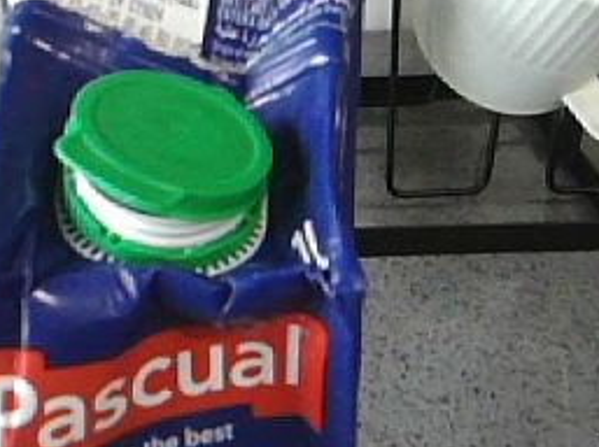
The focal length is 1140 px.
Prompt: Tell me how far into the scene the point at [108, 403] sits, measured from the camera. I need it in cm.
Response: About 16.1 cm.

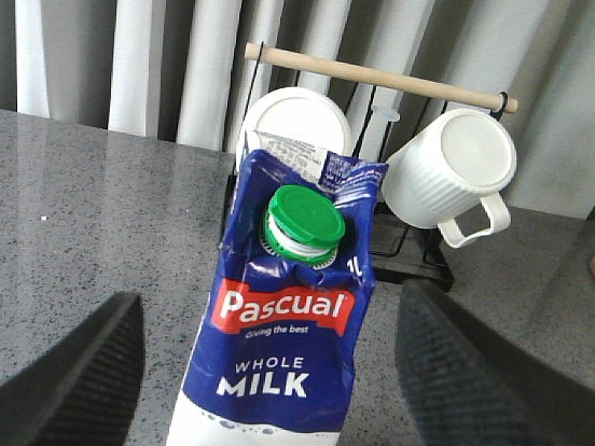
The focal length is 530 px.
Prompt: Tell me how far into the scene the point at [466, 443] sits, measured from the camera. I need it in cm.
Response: About 8.7 cm.

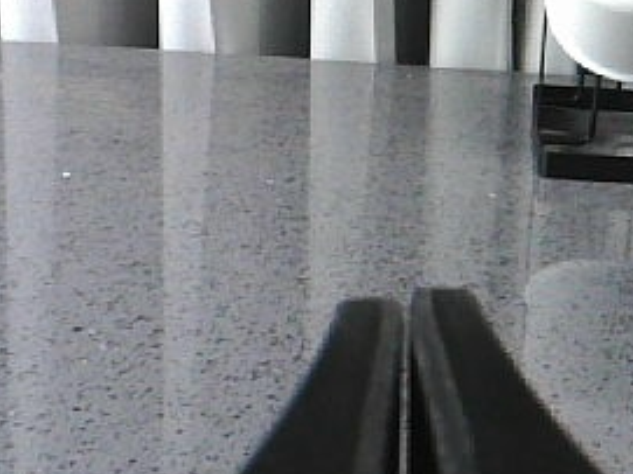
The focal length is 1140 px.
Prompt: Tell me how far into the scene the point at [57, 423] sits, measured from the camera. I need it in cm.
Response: About 37.7 cm.

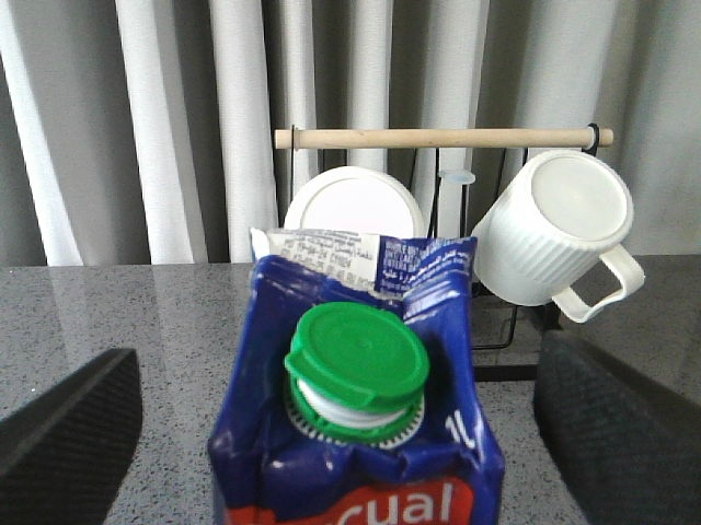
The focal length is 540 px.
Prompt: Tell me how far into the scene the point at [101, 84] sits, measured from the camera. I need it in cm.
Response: About 52.6 cm.

